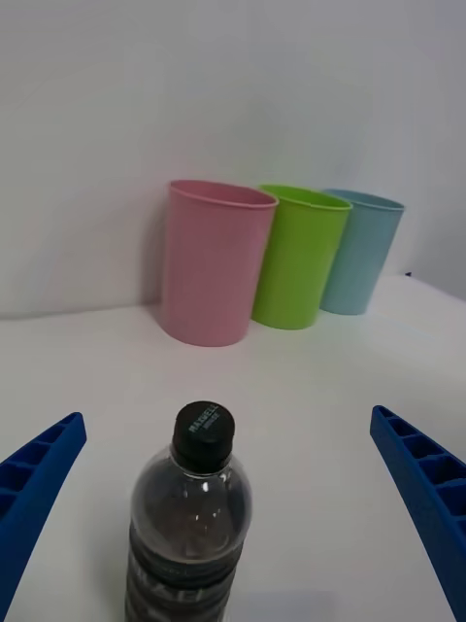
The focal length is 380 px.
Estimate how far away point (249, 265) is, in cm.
56.0
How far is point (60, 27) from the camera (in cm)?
45.0
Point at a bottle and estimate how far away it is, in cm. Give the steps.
Position in the image: (189, 524)
Opposite edges: (130, 509), (250, 516)
Apparent span = √((250 − 130)² + (516 − 509)²) = 120 px
True span ≈ 6.6 cm
Distance from the camera = focal length × true span ÷ apparent span = 380 × 6.6 ÷ 120 = 20.9 cm
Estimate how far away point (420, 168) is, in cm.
91.5
